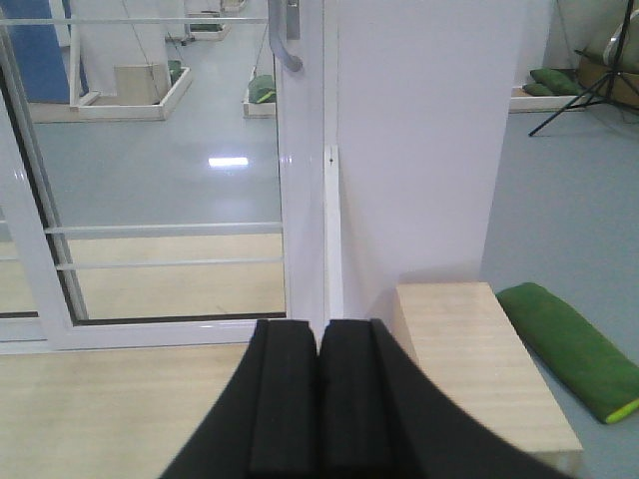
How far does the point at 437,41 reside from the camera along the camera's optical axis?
1.063m

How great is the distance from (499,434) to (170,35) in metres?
0.991

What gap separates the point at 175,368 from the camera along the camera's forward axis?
1.288 meters

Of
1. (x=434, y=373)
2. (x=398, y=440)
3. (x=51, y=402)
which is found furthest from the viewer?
(x=51, y=402)

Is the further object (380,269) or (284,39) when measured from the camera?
(380,269)

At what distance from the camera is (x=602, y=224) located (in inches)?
80.54

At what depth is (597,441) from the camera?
3.732ft

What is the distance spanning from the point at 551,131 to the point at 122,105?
2795 millimetres

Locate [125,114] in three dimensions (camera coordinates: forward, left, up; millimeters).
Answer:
(1074, 419, 239)

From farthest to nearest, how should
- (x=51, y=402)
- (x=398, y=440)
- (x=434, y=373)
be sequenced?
(x=51, y=402), (x=434, y=373), (x=398, y=440)

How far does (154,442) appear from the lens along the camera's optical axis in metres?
1.105

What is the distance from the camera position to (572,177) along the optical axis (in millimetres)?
2472

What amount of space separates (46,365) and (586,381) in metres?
1.363

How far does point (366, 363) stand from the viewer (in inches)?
3.97

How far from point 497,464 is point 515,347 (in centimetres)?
111.2

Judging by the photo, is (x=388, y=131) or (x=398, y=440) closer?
(x=398, y=440)

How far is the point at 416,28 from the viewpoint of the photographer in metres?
1.049

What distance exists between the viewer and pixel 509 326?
113.9 cm

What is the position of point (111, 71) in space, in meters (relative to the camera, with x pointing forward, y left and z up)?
(1.035, 0.432, 0.320)

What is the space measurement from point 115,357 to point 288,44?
2.982 feet

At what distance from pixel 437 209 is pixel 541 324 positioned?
1.615 ft

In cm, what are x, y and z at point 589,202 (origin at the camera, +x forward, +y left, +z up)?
(223.3, -120.8, 10.2)
